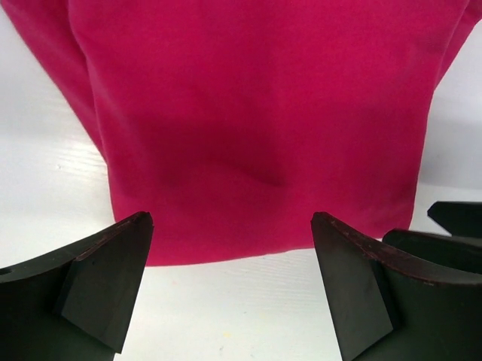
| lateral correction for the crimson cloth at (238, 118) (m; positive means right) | 0.003 |
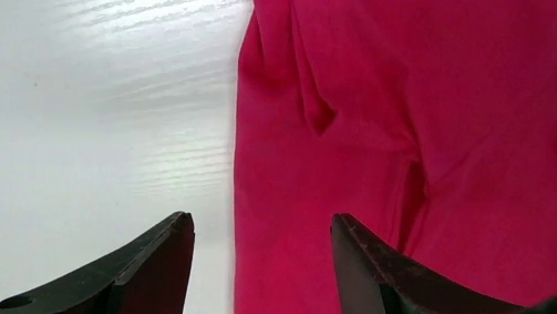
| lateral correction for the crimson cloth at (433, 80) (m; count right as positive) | 0.077 |
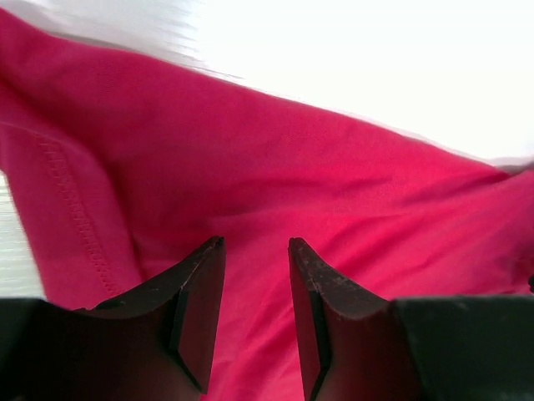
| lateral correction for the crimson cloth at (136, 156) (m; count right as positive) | -0.049 |
